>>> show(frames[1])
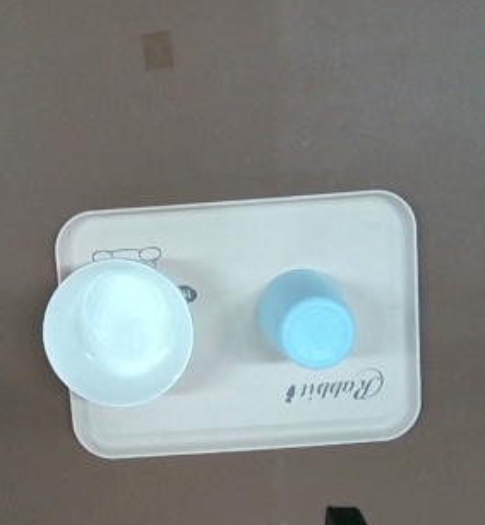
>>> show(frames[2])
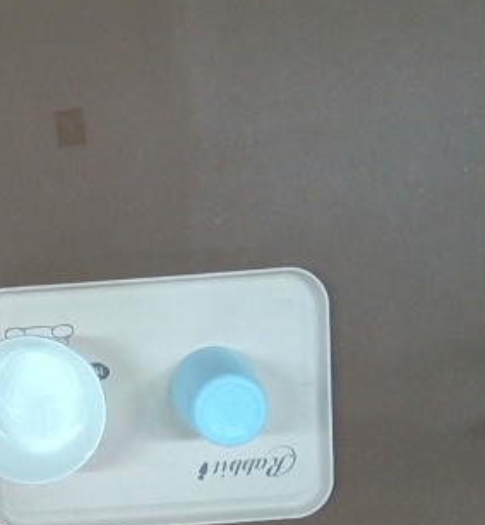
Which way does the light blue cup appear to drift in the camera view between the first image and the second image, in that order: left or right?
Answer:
Left
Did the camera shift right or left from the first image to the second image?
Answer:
Right
